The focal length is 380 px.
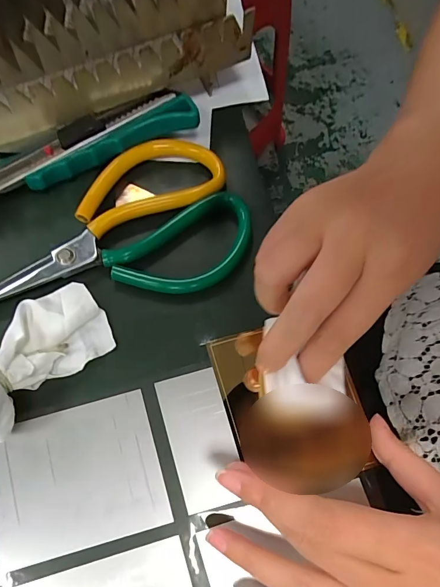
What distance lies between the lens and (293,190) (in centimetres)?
116.7

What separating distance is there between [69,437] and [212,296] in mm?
125

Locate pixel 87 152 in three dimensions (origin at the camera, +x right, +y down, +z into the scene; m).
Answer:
(-0.088, -0.085, 0.269)

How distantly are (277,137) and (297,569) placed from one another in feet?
4.027

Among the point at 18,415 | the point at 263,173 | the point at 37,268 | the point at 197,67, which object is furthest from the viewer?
the point at 263,173

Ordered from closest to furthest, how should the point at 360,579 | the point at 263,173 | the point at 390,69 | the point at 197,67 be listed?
the point at 360,579 → the point at 197,67 → the point at 263,173 → the point at 390,69

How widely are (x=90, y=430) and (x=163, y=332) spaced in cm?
7.5

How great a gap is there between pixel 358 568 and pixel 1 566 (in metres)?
0.186

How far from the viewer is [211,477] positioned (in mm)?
203

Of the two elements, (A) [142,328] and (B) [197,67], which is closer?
(A) [142,328]

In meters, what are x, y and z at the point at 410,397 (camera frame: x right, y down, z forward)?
(0.160, 0.092, 0.314)

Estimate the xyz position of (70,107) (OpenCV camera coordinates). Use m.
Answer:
(-0.096, -0.111, 0.267)

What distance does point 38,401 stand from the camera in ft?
0.707

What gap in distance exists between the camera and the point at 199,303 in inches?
9.72

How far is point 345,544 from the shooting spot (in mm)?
139

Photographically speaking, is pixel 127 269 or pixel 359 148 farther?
pixel 359 148

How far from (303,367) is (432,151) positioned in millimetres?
135

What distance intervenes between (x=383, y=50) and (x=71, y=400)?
1564 mm

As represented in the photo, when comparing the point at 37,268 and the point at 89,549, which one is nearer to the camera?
the point at 89,549

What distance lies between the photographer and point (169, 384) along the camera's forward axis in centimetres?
22.5

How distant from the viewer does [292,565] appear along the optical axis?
0.499 feet

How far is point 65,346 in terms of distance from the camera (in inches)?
8.97

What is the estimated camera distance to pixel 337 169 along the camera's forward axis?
3.943ft
